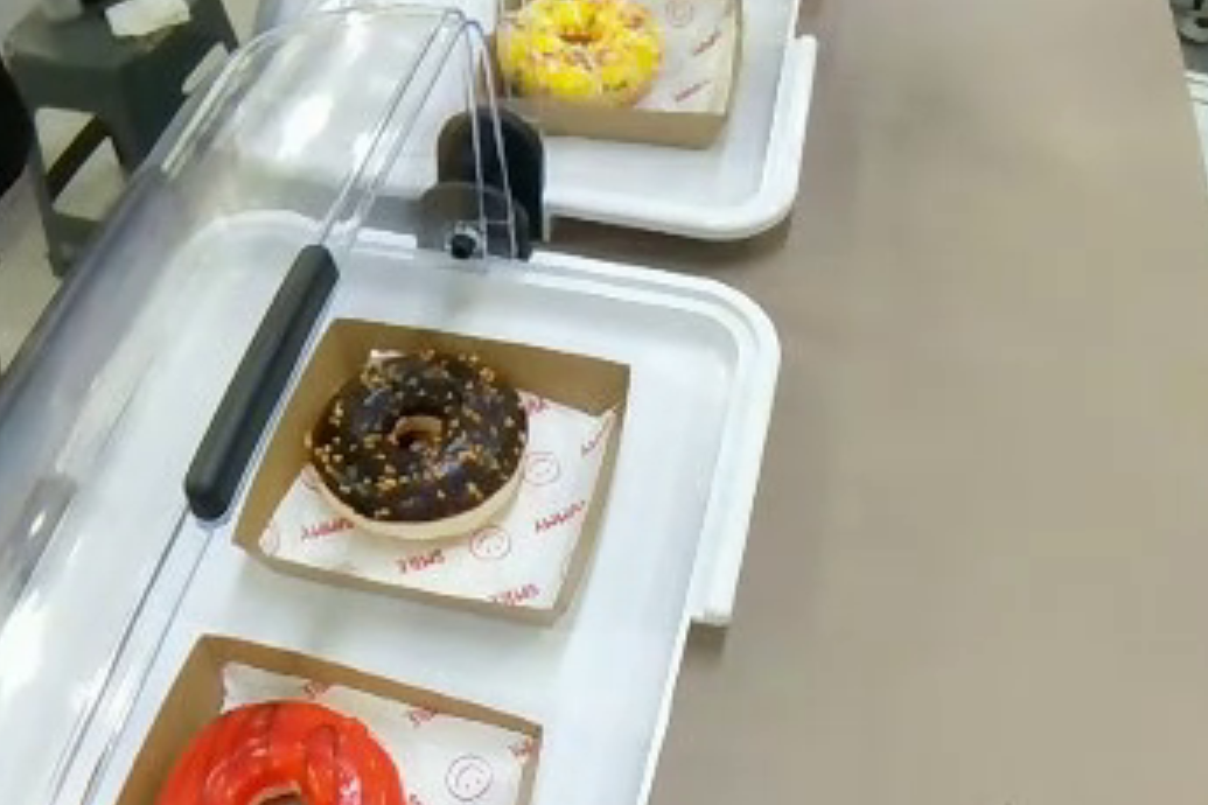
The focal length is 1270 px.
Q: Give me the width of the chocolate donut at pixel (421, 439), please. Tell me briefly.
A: The chocolate donut at pixel (421, 439): about 9.2 cm.
